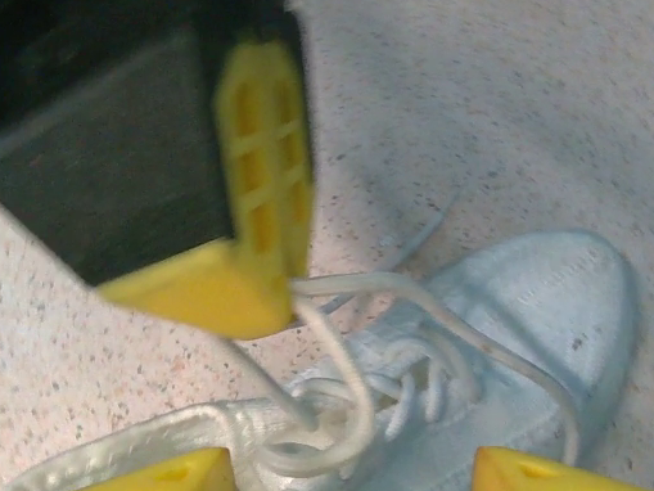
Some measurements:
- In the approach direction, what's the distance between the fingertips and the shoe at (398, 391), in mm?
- About 67 millimeters
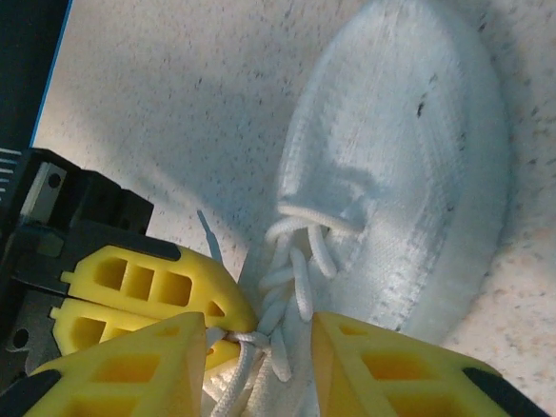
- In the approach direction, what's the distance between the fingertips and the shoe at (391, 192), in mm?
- About 51 millimeters
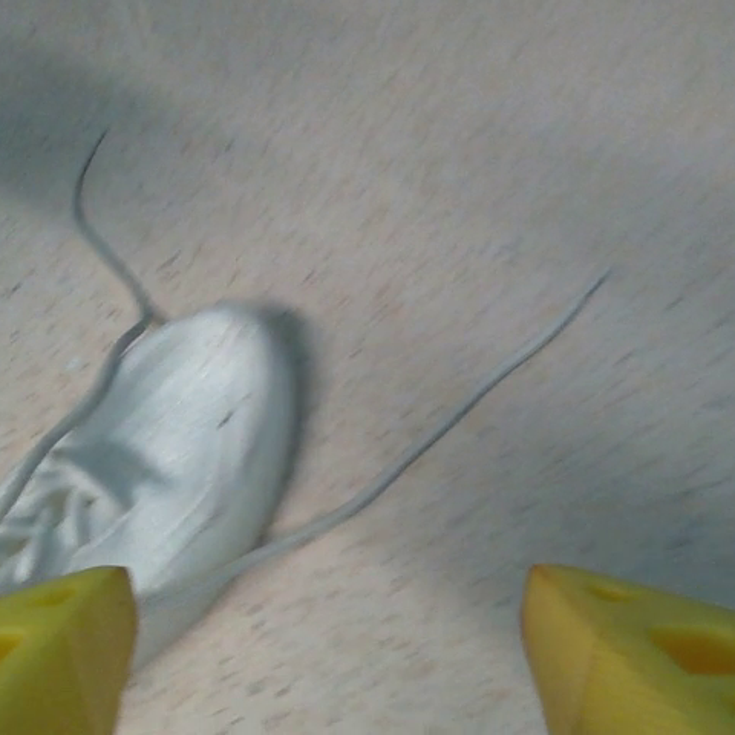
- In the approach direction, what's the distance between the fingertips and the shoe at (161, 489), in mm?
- About 109 millimeters
